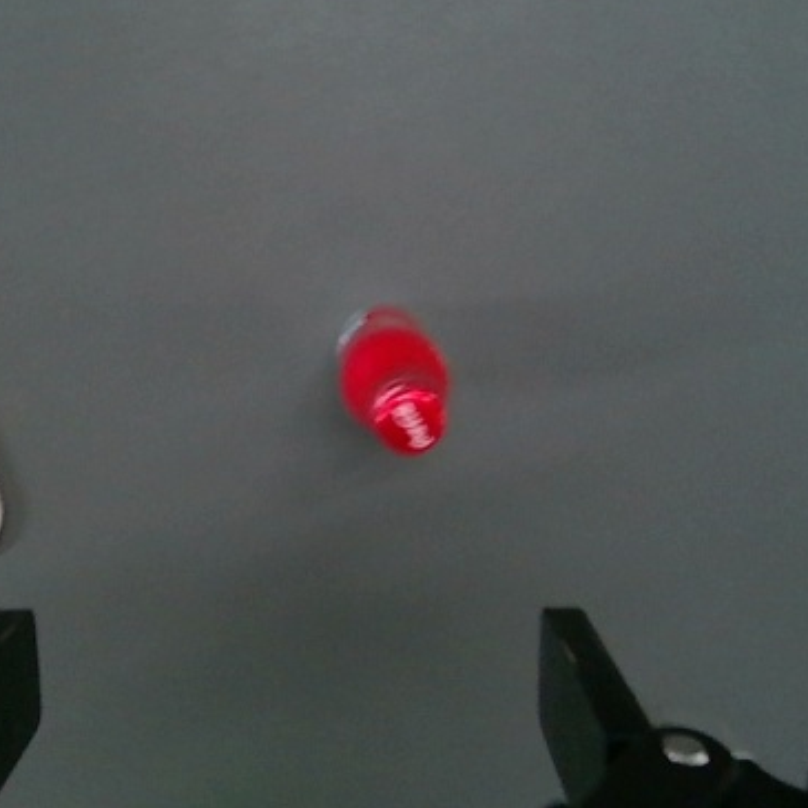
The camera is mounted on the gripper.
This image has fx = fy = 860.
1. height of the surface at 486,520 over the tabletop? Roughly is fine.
0.00 meters.
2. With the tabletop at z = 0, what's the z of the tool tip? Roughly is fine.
0.36 meters.
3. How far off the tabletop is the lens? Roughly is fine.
0.51 meters.
